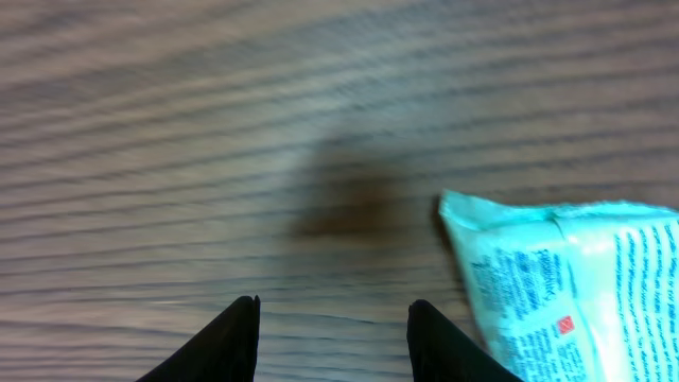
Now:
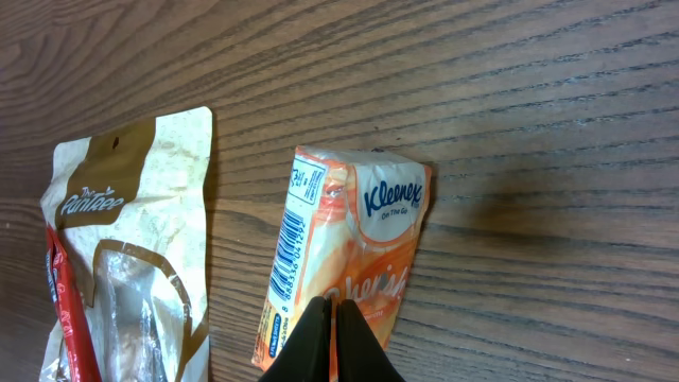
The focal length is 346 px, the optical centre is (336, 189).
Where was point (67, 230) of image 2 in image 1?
out of view
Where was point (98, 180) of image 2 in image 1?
out of view
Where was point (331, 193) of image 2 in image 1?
out of view
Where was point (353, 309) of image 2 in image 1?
on the gripper
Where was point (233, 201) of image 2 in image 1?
out of view
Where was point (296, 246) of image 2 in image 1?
out of view
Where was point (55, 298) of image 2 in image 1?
out of view
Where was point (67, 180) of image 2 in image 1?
out of view
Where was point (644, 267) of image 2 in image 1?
[133, 344]
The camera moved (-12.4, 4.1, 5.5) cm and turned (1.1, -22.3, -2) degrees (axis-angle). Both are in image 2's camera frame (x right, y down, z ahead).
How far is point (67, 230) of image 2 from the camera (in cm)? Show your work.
Match in image 1: out of view, so can't triangulate
Depth ≈ 19.4 cm
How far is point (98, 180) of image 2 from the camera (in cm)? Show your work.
Match in image 1: out of view, so can't triangulate
Depth ≈ 20.3 cm
